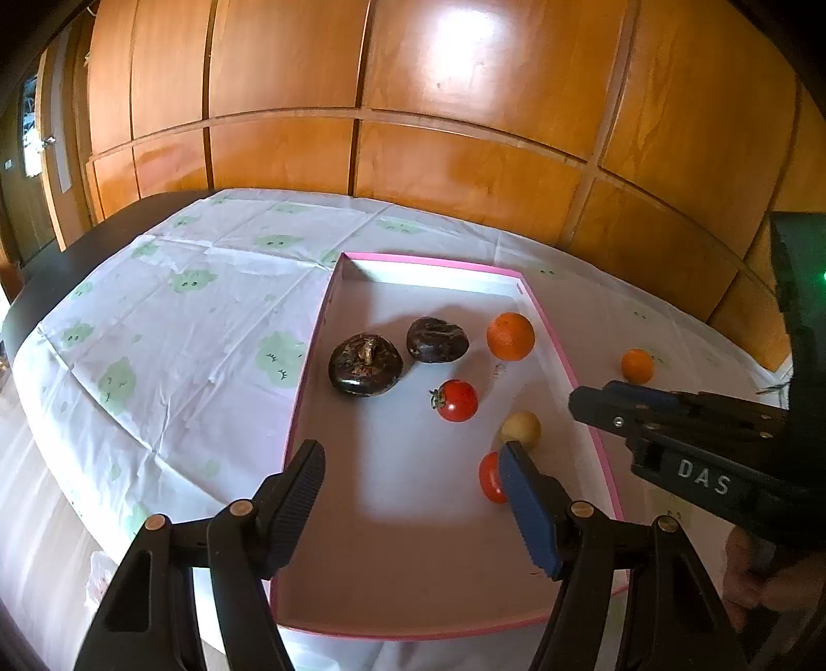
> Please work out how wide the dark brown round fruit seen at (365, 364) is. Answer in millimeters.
Around 49 mm
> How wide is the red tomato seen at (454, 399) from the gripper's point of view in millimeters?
Around 27 mm
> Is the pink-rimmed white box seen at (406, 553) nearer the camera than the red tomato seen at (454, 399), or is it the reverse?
The pink-rimmed white box
